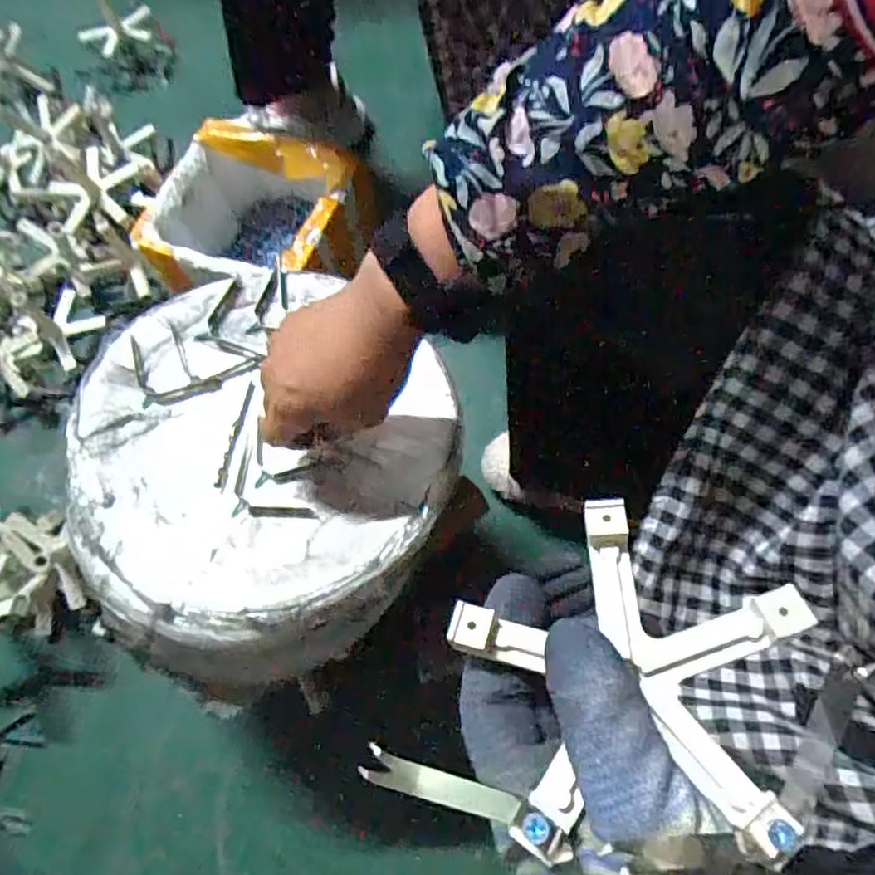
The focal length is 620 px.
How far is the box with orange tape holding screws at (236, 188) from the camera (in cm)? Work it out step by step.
Endpoints: (138, 218), (380, 218)
Real span ≈ 27.5 cm
Apparent span = 380 - 138 = 242 px
Distance = focal length × real span / apparent span = 620 × 27.5 / 242 = 70.5 cm
